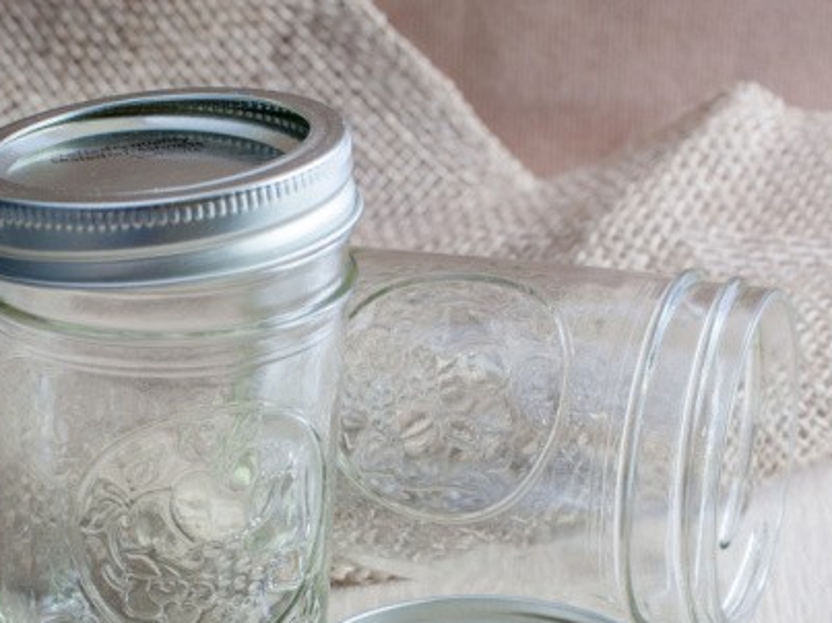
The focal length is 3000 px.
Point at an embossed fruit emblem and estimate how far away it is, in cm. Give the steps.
Pixel: (451, 397)
Opposite edges: (407, 514), (492, 279)
Apparent size = √((492 - 407)² + (514 - 279)²) = 250 px
Actual size ≈ 5.0 cm
Depth = focal length × actual size / apparent size = 3000 × 5.0 / 250 = 60.0 cm
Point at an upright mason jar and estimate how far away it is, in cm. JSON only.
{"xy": [157, 395], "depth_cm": 54.9}
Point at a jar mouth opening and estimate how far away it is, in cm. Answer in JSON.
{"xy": [709, 454], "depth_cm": 58.4}
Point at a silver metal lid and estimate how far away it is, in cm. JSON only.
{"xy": [153, 188], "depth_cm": 52.4}
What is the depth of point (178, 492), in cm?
56.2
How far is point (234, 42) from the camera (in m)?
0.734
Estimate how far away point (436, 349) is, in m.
0.603
